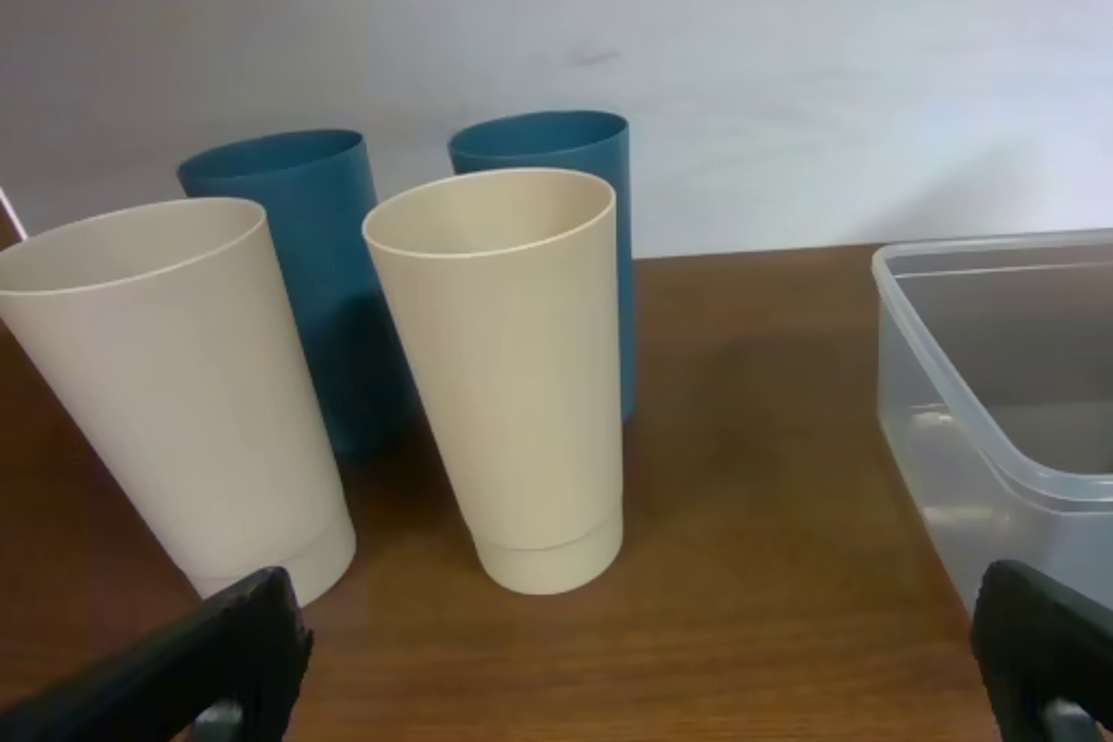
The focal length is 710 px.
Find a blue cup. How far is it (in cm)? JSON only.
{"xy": [300, 170], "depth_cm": 32.4}
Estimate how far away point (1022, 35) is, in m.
0.532
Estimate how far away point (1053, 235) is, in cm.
35.5
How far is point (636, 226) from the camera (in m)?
0.617
